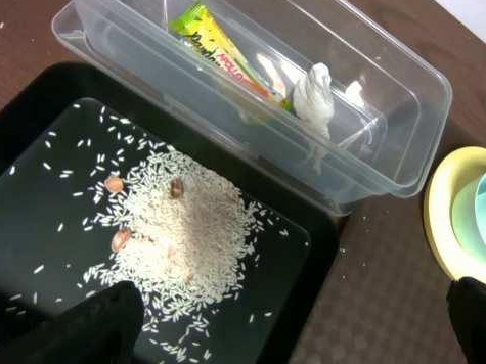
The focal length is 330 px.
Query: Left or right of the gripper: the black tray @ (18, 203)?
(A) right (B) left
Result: B
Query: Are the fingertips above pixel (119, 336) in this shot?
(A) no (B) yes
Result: B
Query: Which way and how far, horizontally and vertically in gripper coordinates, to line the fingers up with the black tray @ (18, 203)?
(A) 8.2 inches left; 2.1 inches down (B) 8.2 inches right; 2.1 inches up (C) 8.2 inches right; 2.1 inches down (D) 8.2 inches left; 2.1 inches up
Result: A
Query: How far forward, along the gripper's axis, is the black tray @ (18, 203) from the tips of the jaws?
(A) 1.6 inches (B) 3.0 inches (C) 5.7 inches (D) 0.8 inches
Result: C
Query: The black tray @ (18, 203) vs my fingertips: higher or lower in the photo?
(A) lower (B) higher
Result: B
